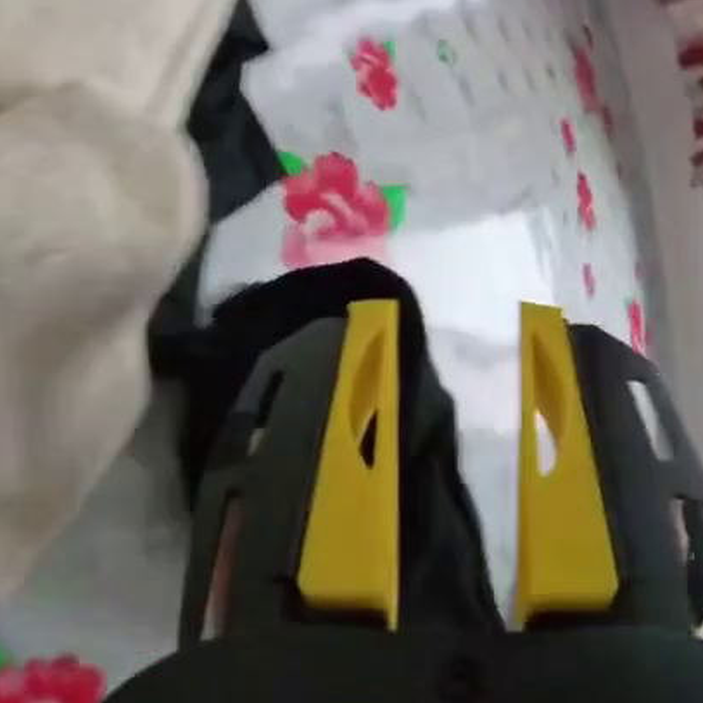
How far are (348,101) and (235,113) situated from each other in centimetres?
15.6

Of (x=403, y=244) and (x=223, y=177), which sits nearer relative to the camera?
(x=223, y=177)

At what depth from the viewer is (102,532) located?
0.888 feet

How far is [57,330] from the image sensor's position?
0.17 meters

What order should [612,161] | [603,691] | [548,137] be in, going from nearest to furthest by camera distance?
[603,691]
[548,137]
[612,161]

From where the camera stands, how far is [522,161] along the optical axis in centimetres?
71.3

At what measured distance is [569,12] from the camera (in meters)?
0.96

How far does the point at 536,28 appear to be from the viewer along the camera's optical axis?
80.1cm

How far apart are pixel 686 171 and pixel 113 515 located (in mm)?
1687

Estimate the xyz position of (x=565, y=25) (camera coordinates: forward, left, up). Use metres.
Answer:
(0.938, -0.488, 0.805)

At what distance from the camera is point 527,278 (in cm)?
70.9

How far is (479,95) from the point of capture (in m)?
0.62

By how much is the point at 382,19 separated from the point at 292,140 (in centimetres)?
22.3

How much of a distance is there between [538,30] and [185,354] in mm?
954

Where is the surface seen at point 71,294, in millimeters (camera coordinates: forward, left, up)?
(162, 101, 18)

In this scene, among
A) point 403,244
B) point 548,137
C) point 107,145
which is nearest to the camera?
point 107,145

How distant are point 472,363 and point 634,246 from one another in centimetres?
106.7

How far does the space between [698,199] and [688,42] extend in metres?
0.53

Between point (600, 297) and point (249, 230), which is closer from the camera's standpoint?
point (249, 230)

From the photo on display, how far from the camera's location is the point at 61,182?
0.14 meters

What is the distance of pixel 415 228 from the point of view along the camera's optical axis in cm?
50.5

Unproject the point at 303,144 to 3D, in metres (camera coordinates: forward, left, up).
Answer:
(0.390, 0.046, 0.171)

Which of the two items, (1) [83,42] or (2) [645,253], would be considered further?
(2) [645,253]
